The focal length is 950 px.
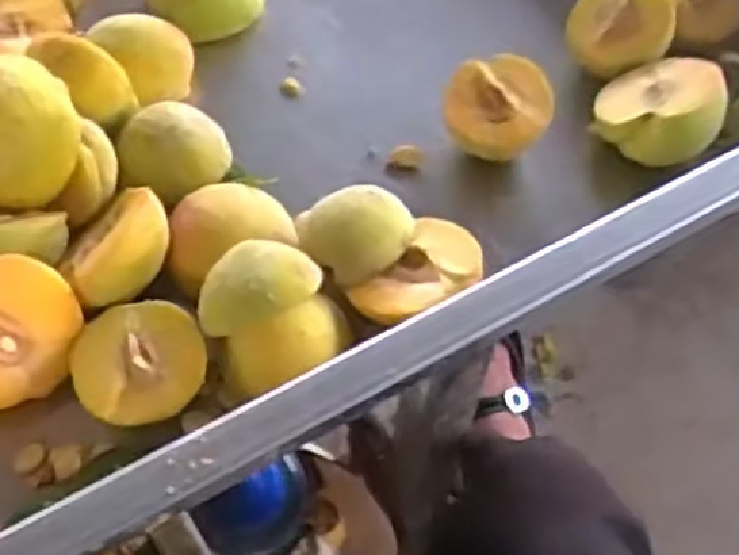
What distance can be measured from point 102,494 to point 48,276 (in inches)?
4.24

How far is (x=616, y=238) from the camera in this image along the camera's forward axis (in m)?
0.419

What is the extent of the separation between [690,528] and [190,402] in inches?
23.14

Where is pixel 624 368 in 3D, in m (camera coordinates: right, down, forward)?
(0.243, 0.087, 0.902)

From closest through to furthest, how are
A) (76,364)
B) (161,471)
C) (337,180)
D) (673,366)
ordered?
(161,471) < (76,364) < (337,180) < (673,366)

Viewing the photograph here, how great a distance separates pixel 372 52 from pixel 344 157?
7.4cm

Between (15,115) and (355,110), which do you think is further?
(355,110)

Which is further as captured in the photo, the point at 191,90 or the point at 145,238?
the point at 191,90

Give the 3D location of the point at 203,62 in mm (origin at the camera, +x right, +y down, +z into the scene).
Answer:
(-94, -122, 546)

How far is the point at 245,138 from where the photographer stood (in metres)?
0.521

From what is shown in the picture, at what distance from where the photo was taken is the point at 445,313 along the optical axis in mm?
399

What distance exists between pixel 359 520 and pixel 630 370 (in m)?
0.316

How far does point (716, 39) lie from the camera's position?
0.552 metres

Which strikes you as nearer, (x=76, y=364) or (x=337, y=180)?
(x=76, y=364)

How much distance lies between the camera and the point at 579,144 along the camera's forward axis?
52.8 cm

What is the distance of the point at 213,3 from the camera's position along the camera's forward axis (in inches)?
21.13

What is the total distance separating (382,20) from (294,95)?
7.2 centimetres

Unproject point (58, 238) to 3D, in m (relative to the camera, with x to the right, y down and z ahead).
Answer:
(-0.144, -0.018, 0.441)

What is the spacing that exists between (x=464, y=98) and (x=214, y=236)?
151 mm

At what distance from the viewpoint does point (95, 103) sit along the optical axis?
47.0 centimetres

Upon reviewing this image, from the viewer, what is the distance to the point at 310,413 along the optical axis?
37.4 cm

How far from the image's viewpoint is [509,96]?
491mm

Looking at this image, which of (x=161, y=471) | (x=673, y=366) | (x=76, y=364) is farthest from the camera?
(x=673, y=366)
